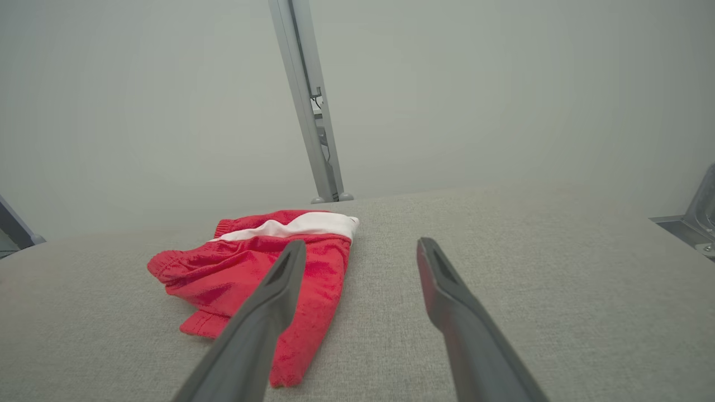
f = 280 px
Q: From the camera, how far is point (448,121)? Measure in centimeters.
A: ~60.5 cm
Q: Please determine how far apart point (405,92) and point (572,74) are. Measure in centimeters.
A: ~33.6 cm
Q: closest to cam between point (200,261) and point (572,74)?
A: point (200,261)
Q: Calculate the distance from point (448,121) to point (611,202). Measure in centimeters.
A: ~36.2 cm
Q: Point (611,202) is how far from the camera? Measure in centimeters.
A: ~32.3 cm
